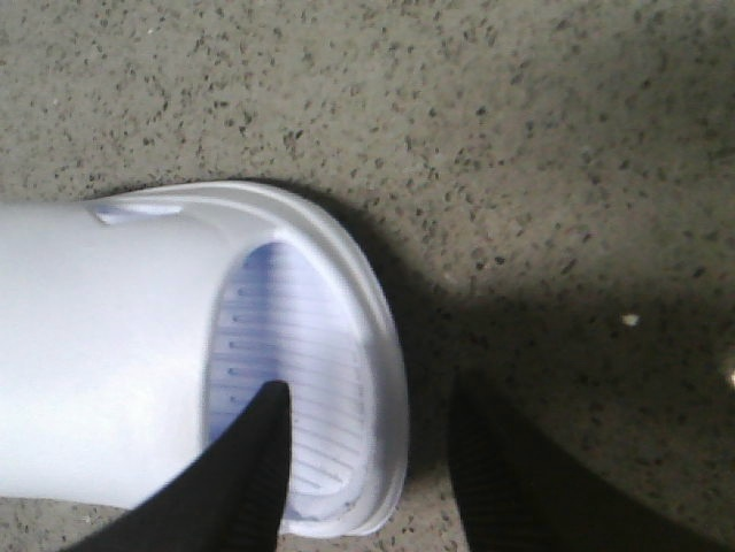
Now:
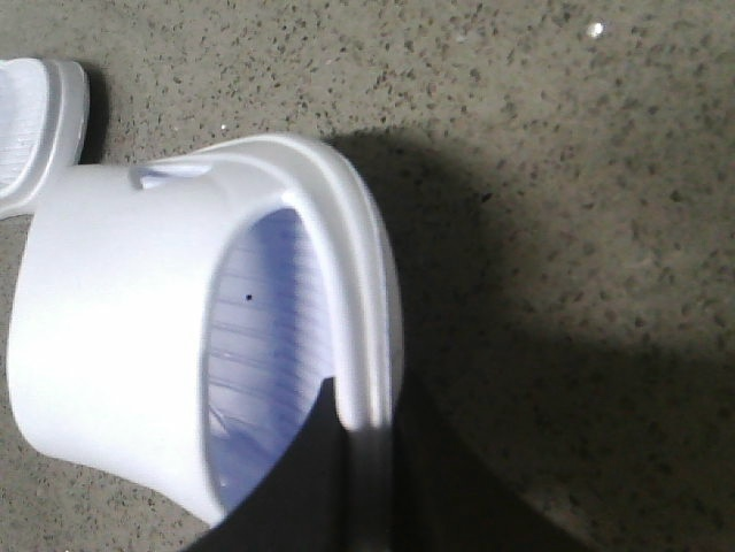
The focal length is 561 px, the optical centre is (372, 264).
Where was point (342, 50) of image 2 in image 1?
[161, 15]
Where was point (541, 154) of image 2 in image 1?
[337, 91]
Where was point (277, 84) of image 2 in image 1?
[103, 52]
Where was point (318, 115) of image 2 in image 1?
[146, 77]
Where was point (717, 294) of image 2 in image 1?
[466, 181]
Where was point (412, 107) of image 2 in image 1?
[230, 61]
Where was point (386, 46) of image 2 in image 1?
[200, 9]
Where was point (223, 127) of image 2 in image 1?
[54, 99]
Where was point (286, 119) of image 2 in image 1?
[116, 84]
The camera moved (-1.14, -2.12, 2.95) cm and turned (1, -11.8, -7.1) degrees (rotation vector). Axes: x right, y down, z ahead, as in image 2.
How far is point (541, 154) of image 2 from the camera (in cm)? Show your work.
Same point in image 1: (337, 91)
Lens distortion: small
Corrected for the turn = (337, 91) rotated by (-1, 11.8, 7.1) degrees = (474, 104)
Parallax in x = 474 − 541 = -67 px
Pixels from centre = 474 − 372 = 102 px
Depth = (focal length × move right − pixels from centre × move ahead) / parallax = (561 × (-1.14) − 102 × 2.95) / (-67) = (-639.54 − 300.9) / (-67) = -940.44 / (-67) = 14.0 cm
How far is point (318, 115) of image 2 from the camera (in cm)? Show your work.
Same point in image 1: (146, 77)
Lens distortion: small
Corrected for the turn = (146, 77) rotated by (-1, 11.8, 7.1) degrees = (294, 80)
Parallax in y = 80 − 115 = -35 px
Pixels from centre = 80 − 264 = -184 px
Depth = (focal length × move down − pixels from centre × move ahead) / parallax = (561 × (-2.12) − (-184) × 2.95) / (-35) = (-1189.32 − (-542.8)) / (-35) = -646.52 / (-35) = 18.5 cm
